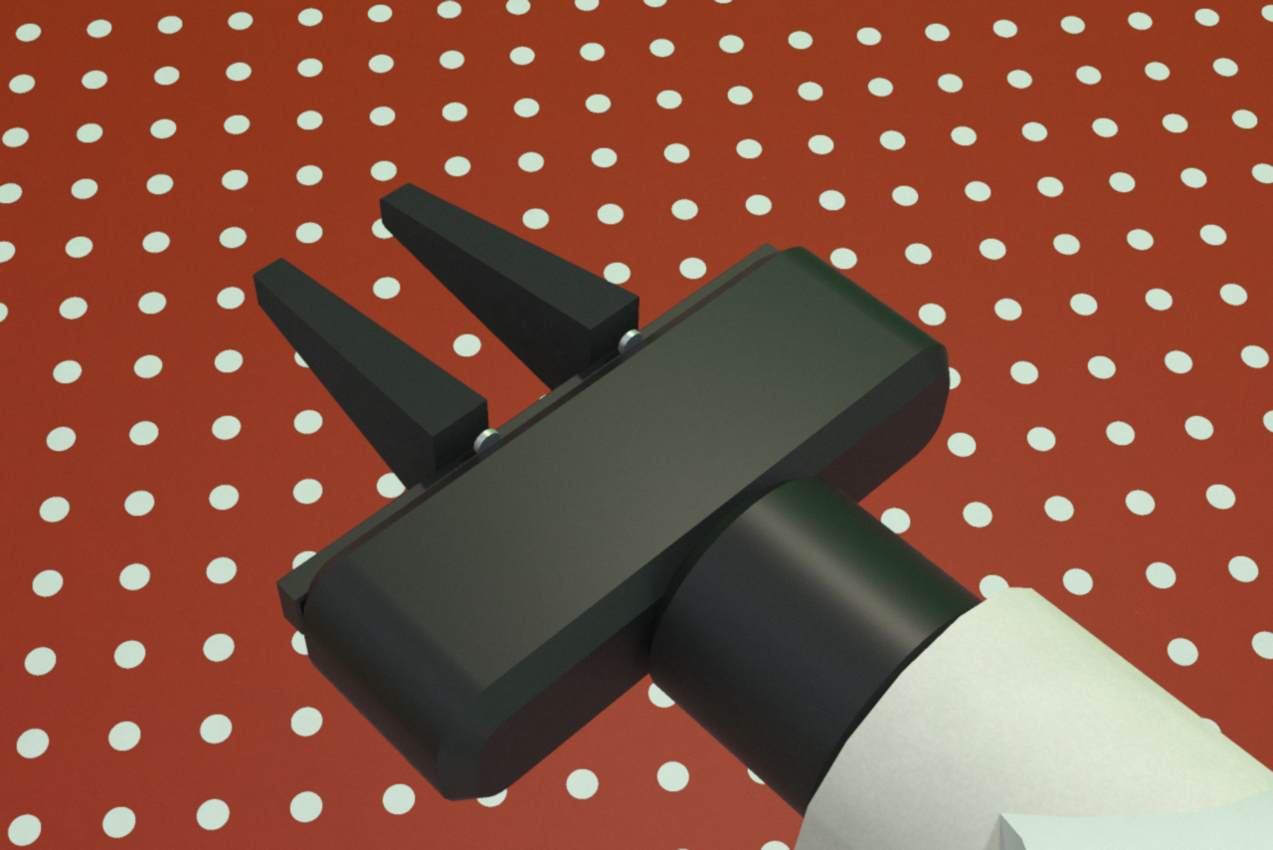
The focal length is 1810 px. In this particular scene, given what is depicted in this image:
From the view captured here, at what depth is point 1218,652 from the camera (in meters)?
1.170

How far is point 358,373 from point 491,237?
1.65 inches

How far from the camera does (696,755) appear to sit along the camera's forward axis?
1.125 meters

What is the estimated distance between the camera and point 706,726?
29.3cm

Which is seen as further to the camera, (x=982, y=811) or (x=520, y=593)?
(x=520, y=593)

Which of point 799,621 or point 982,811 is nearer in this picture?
point 982,811

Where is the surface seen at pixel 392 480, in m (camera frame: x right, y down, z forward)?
(-0.166, 0.037, 1.230)

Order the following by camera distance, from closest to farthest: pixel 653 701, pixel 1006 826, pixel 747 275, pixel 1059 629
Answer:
pixel 1006 826 → pixel 1059 629 → pixel 747 275 → pixel 653 701

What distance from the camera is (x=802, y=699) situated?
0.901 ft

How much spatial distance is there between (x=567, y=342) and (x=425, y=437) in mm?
37

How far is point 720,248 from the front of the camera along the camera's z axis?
4.411 ft

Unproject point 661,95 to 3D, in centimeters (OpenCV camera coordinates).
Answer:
(2.0, -25.9, 142.8)

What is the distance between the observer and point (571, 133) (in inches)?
55.27

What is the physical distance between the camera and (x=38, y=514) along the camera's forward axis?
121.1cm

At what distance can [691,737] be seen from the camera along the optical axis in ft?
3.713

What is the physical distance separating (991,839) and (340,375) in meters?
0.146

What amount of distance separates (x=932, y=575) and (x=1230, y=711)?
93.6 centimetres

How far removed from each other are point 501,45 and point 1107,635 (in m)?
0.665

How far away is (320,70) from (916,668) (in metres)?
1.249

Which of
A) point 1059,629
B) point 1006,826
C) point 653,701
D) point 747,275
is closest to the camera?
point 1006,826

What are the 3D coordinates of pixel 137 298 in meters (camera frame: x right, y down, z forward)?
(-0.360, -0.092, 1.310)

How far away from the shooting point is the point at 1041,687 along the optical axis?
261 millimetres
